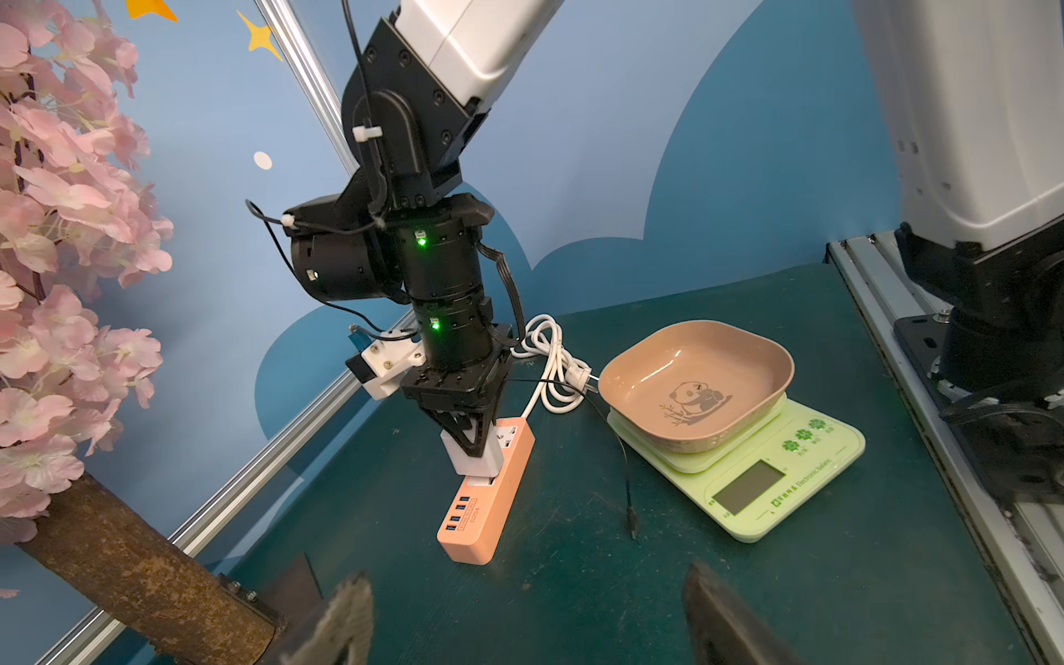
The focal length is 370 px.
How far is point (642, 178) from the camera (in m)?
0.543
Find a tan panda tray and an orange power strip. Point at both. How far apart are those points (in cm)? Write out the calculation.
Tan panda tray: at (704, 377), depth ≈ 36.2 cm
Orange power strip: at (471, 530), depth ≈ 33.4 cm
Gap across the image ≈ 25.5 cm
Depth gap = 36.2 - 33.4 = 2.8 cm
Total distance = √(gap across the image² + depth gap²) = √(25.5² + 2.8²) = 25.7 cm
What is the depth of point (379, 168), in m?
0.210
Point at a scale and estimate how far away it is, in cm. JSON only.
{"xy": [751, 479], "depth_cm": 28.9}
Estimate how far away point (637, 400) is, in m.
0.367
